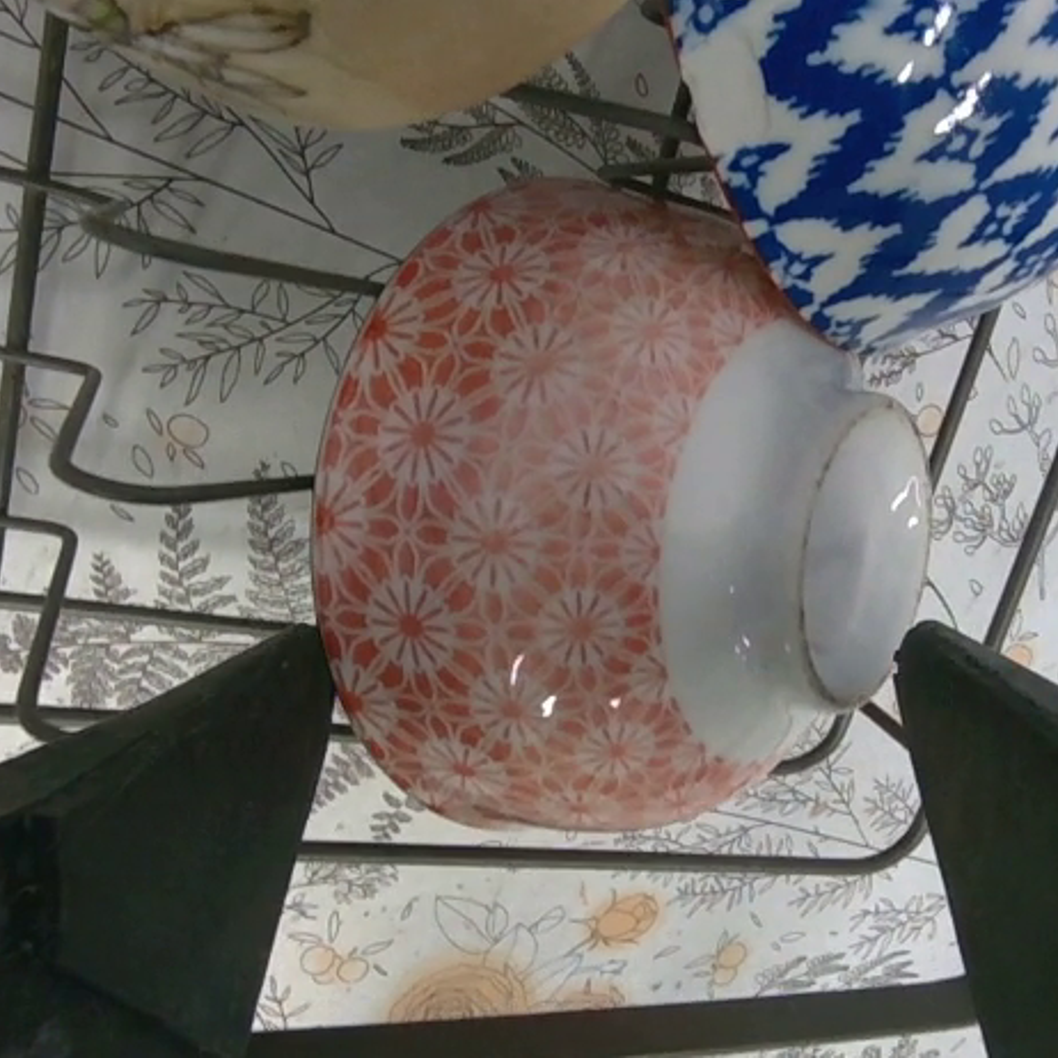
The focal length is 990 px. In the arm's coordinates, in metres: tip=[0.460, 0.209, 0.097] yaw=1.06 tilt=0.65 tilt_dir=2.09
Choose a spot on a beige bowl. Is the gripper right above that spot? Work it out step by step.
Beige bowl: pixel (356, 44)
Going straight down, the gripper lands at: (612, 641)
Offset right in the picture: about -0.031 m
Offset up in the picture: about 0.080 m
Picture right, in the arm's axes = (cos(yaw), sin(yaw)) = (cos(1.06), sin(1.06)) = (0.489, 0.872)
Picture up, in the arm's axes = (-sin(yaw), cos(yaw)) = (-0.872, 0.489)
Move = offset right * picture right + offset up * picture up = -0.031 * (0.489, 0.872) + 0.080 * (-0.872, 0.489) = (-0.085, 0.012) m
Target = tip + move = (0.460, 0.209) + (-0.085, 0.012) = (0.375, 0.221) m
Distance to move = sqrt((-0.085)^2 + 0.012^2) = 0.086 m
Lined up (within 0.02 m)? 0.086 >= 0.02, so no
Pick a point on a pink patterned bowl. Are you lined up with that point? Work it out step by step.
Pink patterned bowl: pixel (619, 502)
Going straight down, the gripper lands at: (612, 641)
Offset right in the picture: about -0.003 m
Offset up in the picture: about 0.027 m
Picture right, in the arm's axes = (cos(yaw), sin(yaw)) = (cos(1.06), sin(1.06)) = (0.489, 0.872)
Picture up, in the arm's axes = (-sin(yaw), cos(yaw)) = (-0.872, 0.489)
Move = offset right * picture right + offset up * picture up = -0.003 * (0.489, 0.872) + 0.027 * (-0.872, 0.489) = (-0.025, 0.011) m
Target = tip + move = (0.460, 0.209) + (-0.025, 0.011) = (0.435, 0.220) m
Distance to move = sqrt((-0.025)^2 + 0.011^2) = 0.027 m
Lined up (within 0.02 m)? 0.027 >= 0.02, so no
